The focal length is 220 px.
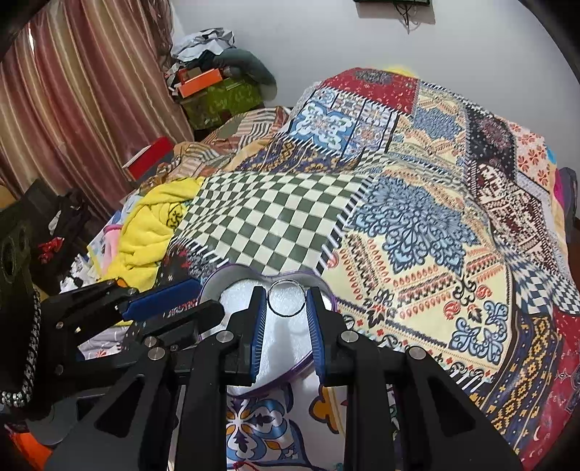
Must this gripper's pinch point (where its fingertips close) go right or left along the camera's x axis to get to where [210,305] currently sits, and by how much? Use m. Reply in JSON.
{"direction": "left", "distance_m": 0.042}

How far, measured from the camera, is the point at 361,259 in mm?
167

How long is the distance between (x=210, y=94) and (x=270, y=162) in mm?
1152

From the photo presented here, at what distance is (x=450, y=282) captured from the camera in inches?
5.20

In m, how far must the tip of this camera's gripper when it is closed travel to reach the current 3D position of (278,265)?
0.07

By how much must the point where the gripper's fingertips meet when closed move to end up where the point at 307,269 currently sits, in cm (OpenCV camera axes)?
(2.0, -1.1, 5.9)

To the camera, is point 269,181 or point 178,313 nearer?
point 178,313

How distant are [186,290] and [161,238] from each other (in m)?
0.32

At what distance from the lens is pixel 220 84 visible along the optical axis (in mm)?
1158

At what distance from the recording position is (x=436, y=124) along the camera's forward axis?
0.36 m

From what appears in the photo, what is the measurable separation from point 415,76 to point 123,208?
60.73 inches

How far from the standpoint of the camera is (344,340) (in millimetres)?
77

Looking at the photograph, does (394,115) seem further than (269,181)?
Yes

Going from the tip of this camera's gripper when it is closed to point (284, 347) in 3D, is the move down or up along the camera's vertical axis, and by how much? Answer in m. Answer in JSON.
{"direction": "down", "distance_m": 0.034}

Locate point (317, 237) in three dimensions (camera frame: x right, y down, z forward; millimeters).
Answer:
(29, -2, 192)

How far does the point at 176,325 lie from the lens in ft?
0.34

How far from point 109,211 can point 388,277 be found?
6.021 feet

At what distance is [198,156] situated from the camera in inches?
30.44

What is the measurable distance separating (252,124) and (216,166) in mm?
325

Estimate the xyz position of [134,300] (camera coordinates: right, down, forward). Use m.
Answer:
(-0.092, 0.038, 0.113)

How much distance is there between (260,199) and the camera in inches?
9.24

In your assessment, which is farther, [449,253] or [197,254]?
[197,254]

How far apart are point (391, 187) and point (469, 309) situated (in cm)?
14.2

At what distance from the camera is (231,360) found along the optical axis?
6.9 centimetres

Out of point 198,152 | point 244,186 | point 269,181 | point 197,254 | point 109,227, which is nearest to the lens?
point 197,254

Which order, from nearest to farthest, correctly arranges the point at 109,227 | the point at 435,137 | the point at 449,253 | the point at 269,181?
1. the point at 449,253
2. the point at 269,181
3. the point at 435,137
4. the point at 109,227

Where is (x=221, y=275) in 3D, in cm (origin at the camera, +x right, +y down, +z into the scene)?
(-4.9, 2.8, 17.1)
